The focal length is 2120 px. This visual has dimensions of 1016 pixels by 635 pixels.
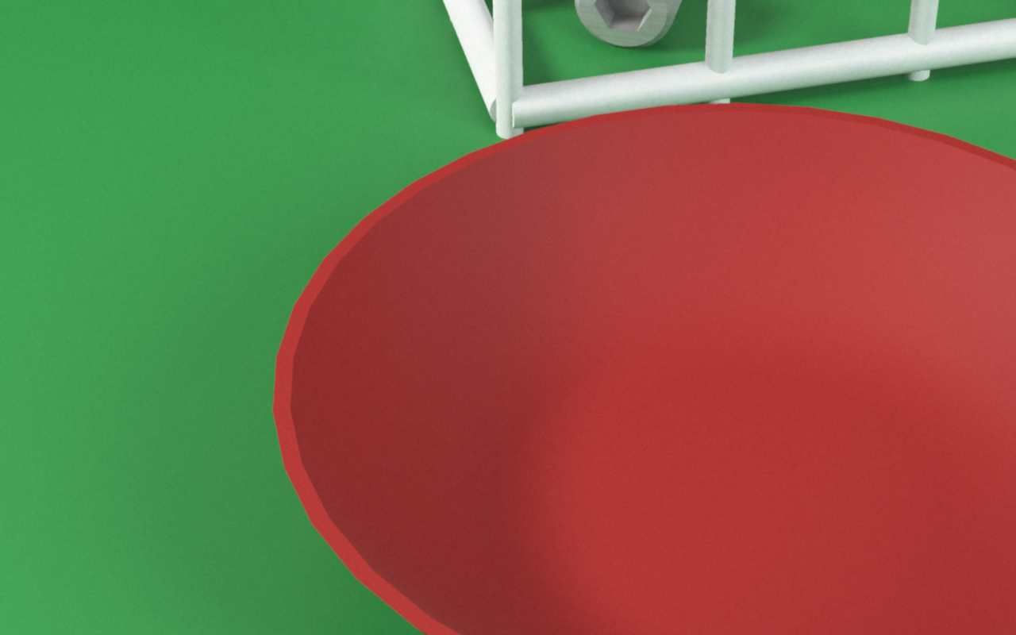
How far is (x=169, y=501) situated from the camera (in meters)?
0.395

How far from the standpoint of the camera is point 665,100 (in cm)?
48.9

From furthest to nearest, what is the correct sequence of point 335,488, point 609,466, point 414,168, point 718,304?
point 414,168
point 718,304
point 609,466
point 335,488

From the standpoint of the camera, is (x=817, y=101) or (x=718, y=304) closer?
(x=718, y=304)

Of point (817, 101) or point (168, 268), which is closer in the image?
point (168, 268)

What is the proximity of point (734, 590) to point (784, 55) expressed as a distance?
6.58 inches

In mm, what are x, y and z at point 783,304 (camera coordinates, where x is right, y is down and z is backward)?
(55, -3, -425)

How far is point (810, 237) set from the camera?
1.403 ft

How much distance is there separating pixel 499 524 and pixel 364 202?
11.1 cm

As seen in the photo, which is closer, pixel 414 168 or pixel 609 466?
pixel 609 466

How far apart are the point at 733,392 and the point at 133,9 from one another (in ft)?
0.687

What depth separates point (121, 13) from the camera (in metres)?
0.536

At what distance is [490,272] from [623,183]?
0.115 feet

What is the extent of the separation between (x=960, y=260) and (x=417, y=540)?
12.6 cm

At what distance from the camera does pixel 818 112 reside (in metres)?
0.429

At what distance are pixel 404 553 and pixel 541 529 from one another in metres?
0.034

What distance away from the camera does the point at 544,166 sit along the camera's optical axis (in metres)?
0.425

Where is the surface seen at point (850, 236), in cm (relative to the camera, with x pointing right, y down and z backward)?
(6.9, -1.6, -42.6)

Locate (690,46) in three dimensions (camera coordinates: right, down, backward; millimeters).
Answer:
(45, -66, -518)

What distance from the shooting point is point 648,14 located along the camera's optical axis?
510mm

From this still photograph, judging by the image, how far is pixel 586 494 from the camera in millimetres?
388

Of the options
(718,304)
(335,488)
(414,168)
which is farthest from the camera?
(414,168)

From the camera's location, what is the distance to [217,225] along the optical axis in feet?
1.520
